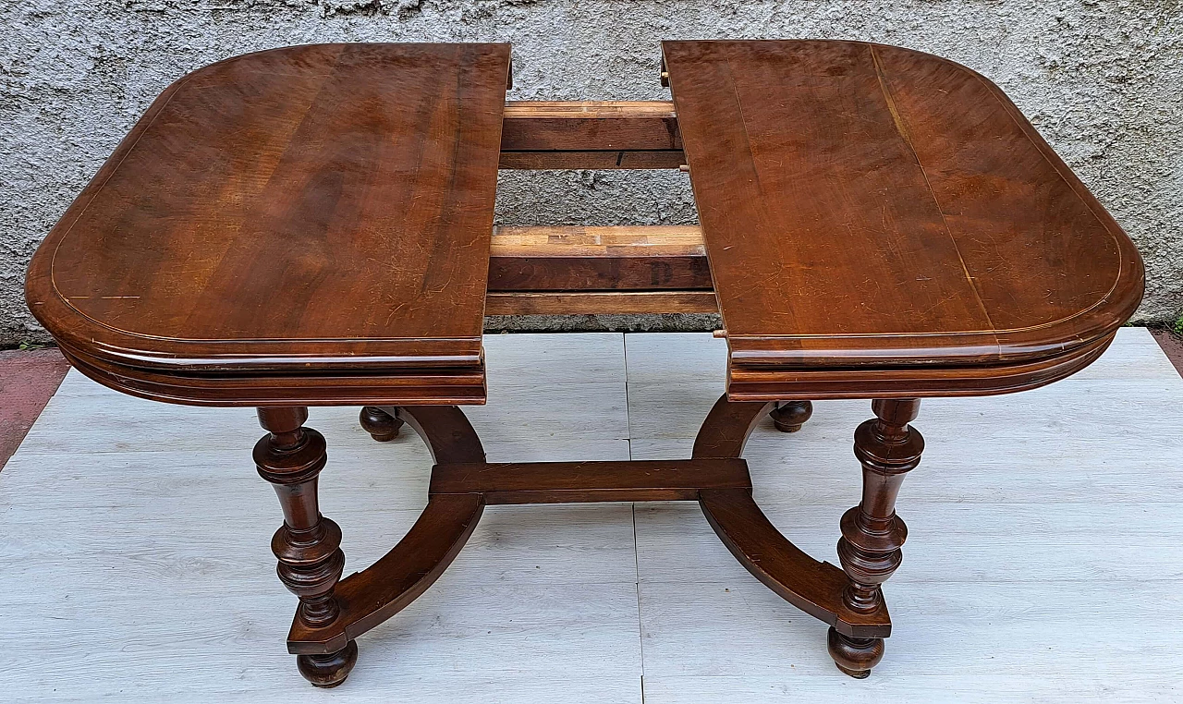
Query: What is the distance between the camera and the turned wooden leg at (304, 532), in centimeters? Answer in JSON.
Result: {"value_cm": 239.4}
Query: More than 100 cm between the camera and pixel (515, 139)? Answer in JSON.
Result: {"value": true}
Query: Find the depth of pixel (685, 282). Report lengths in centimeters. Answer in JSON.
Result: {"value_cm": 232.0}
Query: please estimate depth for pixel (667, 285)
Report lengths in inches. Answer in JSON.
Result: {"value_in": 91.8}
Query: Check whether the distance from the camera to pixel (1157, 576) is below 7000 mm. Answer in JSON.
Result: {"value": true}
